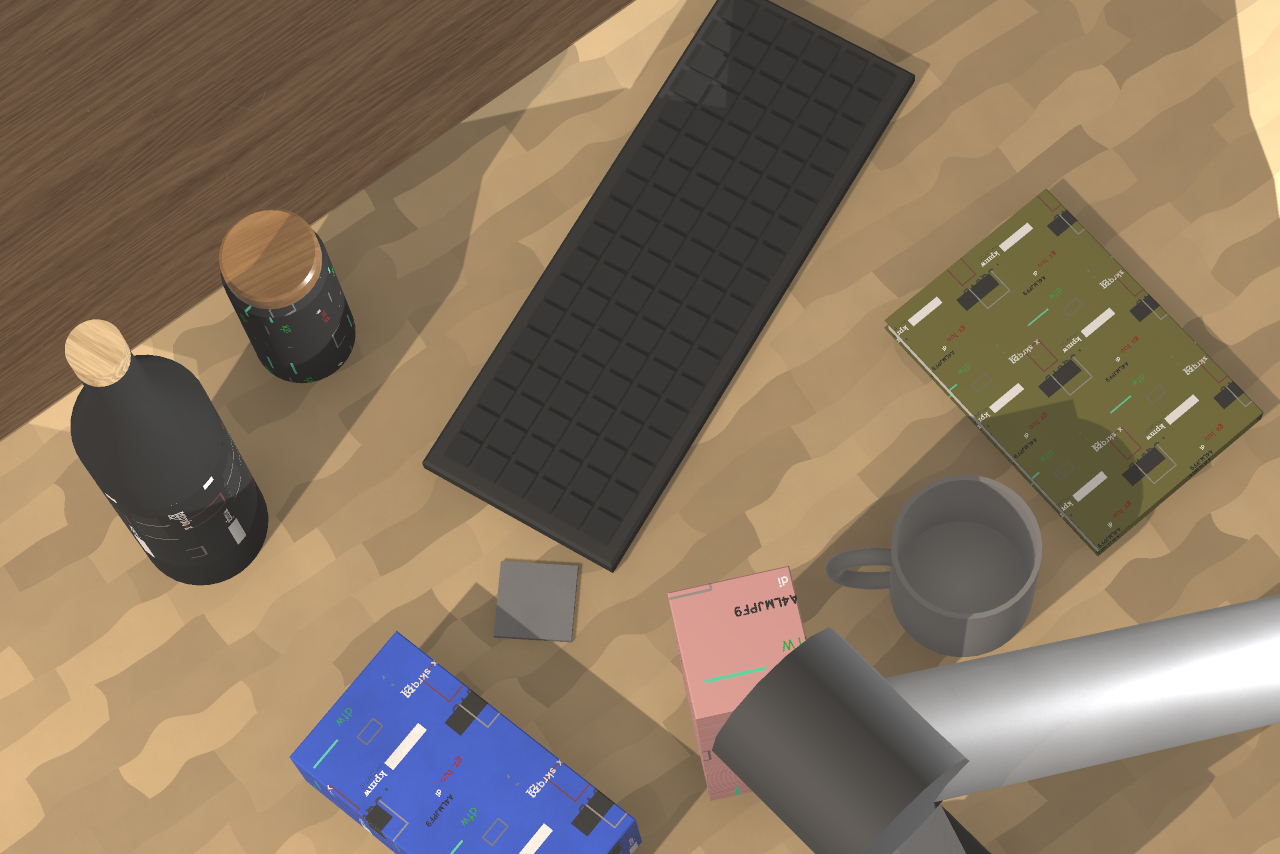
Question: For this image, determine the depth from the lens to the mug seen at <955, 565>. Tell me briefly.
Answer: Roughly 1.89 meters from the viewpoint.

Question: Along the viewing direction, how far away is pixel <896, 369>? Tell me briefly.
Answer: Roughly 1.94 meters from the viewpoint.

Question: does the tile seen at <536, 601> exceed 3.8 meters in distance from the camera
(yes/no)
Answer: no

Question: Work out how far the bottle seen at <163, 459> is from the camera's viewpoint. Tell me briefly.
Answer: Roughly 1.73 meters from the viewpoint.

